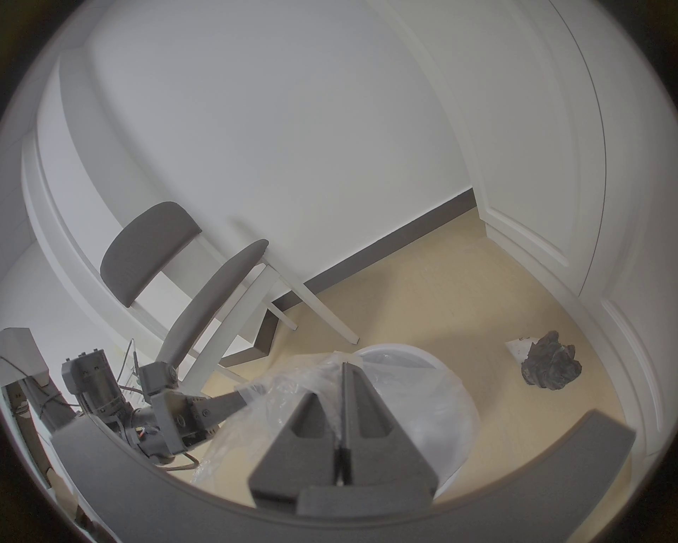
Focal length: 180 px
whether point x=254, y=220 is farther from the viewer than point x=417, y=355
yes
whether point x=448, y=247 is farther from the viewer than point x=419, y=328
yes
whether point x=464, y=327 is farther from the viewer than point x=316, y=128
no
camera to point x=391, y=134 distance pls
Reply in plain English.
The camera is 21.2 inches from point x=391, y=134.
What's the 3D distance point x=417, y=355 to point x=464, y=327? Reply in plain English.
Approximately 11.6 inches.
